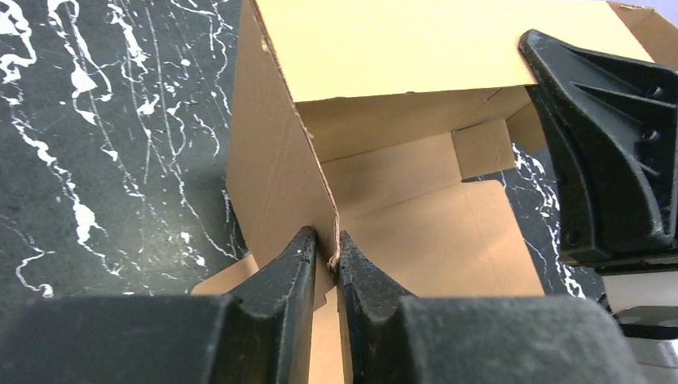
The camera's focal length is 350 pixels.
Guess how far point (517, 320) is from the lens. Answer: Approx. 33 millimeters
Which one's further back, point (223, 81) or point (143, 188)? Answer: Point (223, 81)
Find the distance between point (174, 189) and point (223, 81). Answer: Approx. 110 millimeters
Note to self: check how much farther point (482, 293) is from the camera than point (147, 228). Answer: Approx. 120 millimeters
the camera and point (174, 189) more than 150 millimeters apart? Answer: Yes
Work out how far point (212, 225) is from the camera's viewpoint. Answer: Approx. 279 millimeters
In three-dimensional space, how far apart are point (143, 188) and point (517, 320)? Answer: Approx. 284 millimeters
